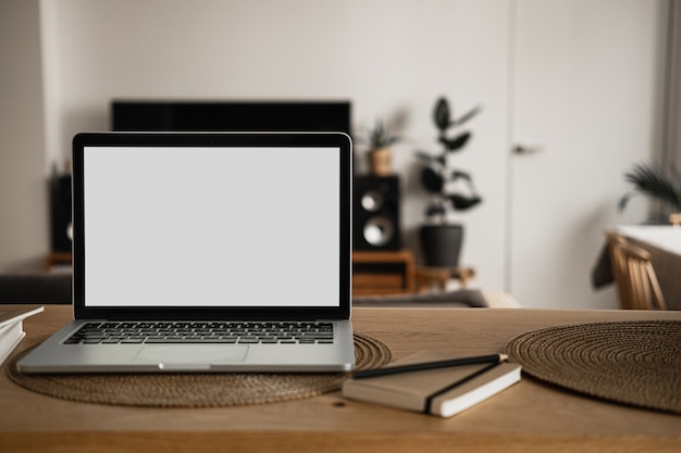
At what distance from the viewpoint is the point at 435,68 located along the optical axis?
468 centimetres

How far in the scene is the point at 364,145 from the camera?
472 cm

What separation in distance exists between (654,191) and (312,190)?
12.3ft

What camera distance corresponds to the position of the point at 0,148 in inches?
179

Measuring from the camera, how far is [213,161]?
3.23 ft

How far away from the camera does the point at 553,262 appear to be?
4.80m

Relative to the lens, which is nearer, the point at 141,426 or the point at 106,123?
the point at 141,426

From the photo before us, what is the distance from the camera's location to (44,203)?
179 inches

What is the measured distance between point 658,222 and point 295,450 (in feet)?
14.3

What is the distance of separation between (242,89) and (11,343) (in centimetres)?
391

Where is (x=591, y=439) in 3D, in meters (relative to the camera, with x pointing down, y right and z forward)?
(0.17, 0.20, 0.62)

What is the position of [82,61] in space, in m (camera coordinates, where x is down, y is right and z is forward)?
(-0.99, -1.54, 4.66)

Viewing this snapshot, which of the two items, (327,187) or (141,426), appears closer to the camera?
(141,426)

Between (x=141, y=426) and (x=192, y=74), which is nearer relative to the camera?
(x=141, y=426)

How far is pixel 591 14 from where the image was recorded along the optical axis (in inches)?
184

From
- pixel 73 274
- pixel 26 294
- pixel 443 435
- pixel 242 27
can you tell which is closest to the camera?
pixel 443 435

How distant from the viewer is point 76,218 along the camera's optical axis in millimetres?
964

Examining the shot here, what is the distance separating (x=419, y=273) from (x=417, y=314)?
3525 mm

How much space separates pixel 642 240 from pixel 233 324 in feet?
7.55

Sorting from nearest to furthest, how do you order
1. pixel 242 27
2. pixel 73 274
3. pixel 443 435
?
pixel 443 435
pixel 73 274
pixel 242 27

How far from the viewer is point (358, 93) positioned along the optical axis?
185 inches

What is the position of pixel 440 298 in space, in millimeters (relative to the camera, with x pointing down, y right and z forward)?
(193, 268, 2098)

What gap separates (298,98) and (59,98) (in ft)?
4.69
